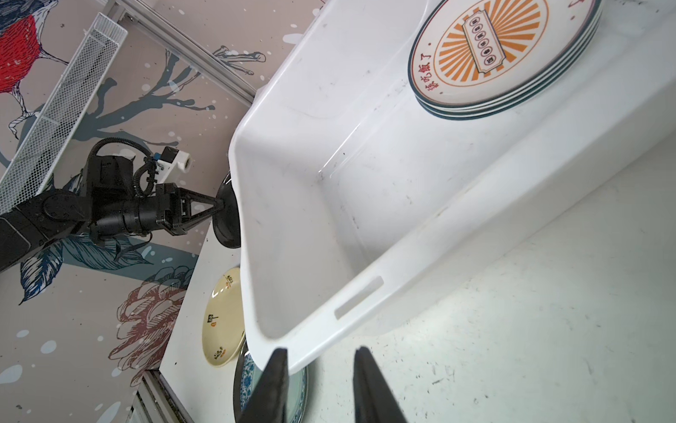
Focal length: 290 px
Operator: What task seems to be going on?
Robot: Robot arms seem to be moving plates and dishes between the table and a bin.
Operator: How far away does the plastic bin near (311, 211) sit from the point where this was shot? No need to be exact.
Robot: I'd estimate 41 centimeters.
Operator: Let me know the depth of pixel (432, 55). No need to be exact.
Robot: Somewhere near 36 centimeters.
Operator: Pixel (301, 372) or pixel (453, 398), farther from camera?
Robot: Pixel (301, 372) is the more distant one.
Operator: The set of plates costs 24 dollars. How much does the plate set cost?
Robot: The plate set costs 24 dollars.
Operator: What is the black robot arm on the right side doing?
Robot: The arm is on the left, gripping a dark round object.
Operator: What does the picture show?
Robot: A wrist camera looks down at a white bin holding stacked patterned plates, with more dishes on the table and another robot arm holding a dark round object near a mural wall.
